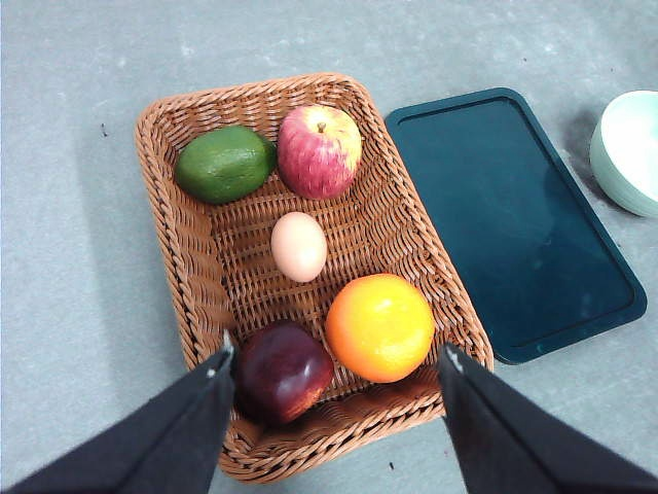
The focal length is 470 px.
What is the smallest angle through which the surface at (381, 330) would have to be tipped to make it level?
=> 10 degrees
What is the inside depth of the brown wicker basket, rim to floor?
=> 0.06 meters
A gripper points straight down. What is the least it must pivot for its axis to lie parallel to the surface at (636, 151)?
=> 89 degrees
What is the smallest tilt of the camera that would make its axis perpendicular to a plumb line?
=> 64 degrees
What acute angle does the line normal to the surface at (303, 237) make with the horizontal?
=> 84 degrees
